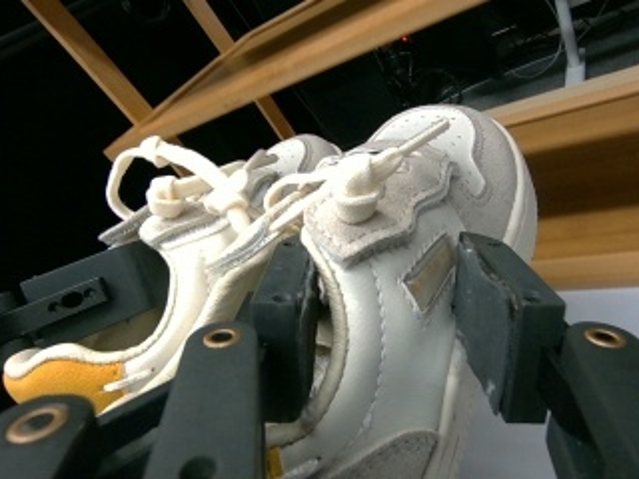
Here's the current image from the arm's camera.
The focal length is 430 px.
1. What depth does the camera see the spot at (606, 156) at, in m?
0.315 metres
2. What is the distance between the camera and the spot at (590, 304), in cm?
24.4 centimetres
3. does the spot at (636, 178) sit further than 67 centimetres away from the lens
No
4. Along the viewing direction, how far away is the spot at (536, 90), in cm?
172.1 centimetres
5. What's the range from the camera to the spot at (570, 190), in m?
0.311 metres
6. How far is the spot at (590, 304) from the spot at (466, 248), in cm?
20.1 centimetres
